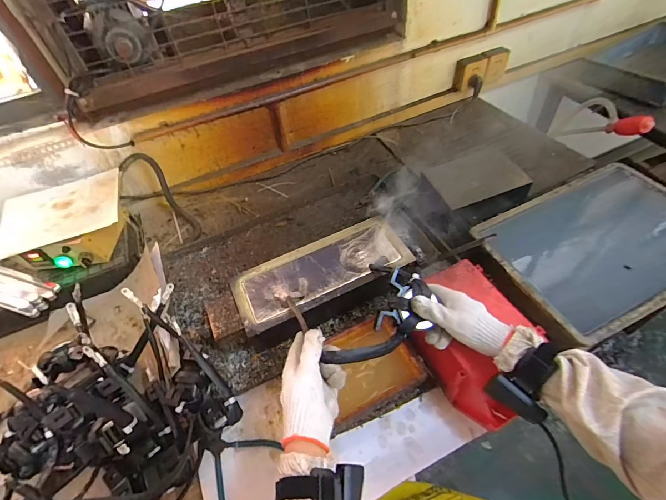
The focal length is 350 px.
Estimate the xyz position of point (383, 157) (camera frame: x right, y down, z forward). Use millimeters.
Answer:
(159, -290, 1089)

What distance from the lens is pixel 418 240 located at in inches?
28.81

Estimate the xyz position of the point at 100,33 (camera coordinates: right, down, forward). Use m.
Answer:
(-0.523, -0.487, 0.781)

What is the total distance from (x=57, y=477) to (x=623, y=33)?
88.05 inches

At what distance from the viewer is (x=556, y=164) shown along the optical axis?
1.01 metres

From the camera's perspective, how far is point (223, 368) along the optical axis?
661 mm

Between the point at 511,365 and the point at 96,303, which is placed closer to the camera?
the point at 511,365

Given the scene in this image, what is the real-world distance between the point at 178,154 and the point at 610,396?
100.9cm

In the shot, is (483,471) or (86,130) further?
(483,471)

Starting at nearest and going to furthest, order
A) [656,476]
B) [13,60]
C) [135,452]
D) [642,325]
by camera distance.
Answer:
[656,476], [135,452], [13,60], [642,325]

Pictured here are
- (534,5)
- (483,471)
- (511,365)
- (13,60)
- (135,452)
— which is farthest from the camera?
(483,471)

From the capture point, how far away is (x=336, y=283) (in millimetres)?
661

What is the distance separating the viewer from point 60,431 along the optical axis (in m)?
0.55

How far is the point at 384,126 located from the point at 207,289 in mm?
785

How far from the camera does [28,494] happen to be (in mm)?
469

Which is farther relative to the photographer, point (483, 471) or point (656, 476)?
point (483, 471)

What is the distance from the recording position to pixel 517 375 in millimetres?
447

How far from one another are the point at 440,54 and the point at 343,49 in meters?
0.34

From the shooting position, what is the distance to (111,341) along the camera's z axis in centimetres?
74.3

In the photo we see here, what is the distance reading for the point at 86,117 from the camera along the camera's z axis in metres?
0.84

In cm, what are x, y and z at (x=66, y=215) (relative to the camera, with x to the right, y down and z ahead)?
(-59.5, -7.6, 77.8)

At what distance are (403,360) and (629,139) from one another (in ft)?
4.47

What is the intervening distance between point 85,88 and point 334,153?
2.119 feet
